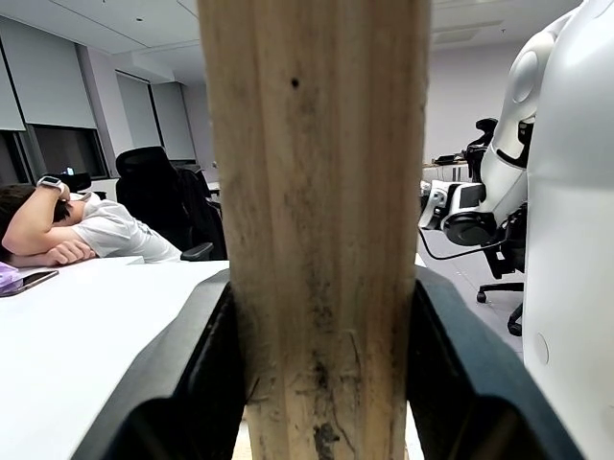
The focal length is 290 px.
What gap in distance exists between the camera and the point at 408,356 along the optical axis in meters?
0.073

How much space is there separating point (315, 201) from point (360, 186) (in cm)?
1.0

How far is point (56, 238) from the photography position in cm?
88.9

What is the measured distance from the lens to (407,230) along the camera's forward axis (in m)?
0.065

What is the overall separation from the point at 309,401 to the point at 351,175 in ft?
0.192

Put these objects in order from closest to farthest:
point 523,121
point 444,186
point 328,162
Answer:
point 328,162, point 523,121, point 444,186

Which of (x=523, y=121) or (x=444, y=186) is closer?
(x=523, y=121)

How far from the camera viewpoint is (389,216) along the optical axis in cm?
6.4

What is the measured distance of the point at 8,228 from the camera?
852mm

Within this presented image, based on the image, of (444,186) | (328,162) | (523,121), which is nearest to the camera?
(328,162)

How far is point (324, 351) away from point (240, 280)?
0.089ft

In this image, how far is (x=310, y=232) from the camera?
0.065 meters

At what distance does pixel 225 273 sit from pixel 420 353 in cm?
5.2

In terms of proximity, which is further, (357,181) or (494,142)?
(494,142)

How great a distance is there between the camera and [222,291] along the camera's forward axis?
0.231 feet

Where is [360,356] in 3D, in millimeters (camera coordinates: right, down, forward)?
(11, 27, 72)

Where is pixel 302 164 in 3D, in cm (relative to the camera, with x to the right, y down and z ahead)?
(-0.3, -1.8, 6.1)

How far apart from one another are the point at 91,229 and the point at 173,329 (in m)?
1.137

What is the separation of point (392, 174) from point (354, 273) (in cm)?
2.3

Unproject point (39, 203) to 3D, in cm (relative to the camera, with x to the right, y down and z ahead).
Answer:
(-84.8, -13.7, 89.1)

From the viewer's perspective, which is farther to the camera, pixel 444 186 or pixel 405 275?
pixel 444 186

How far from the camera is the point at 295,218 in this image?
64 mm

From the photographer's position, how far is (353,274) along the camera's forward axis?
0.067 m
